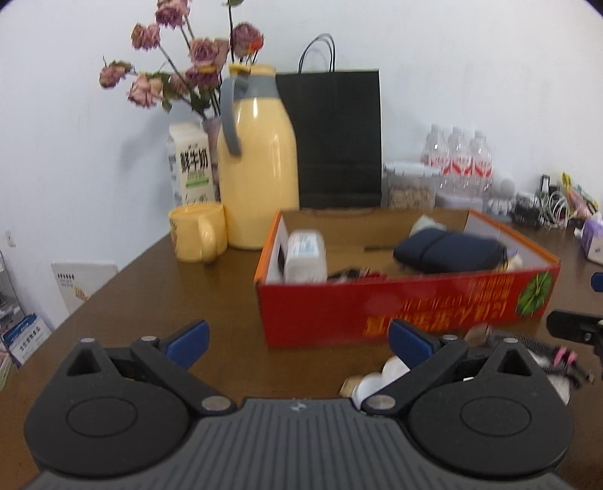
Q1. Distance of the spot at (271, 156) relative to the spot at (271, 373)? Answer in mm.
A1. About 330 mm.

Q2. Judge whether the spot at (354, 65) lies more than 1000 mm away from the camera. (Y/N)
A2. N.

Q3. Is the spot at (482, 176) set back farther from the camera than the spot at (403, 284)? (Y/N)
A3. Y.

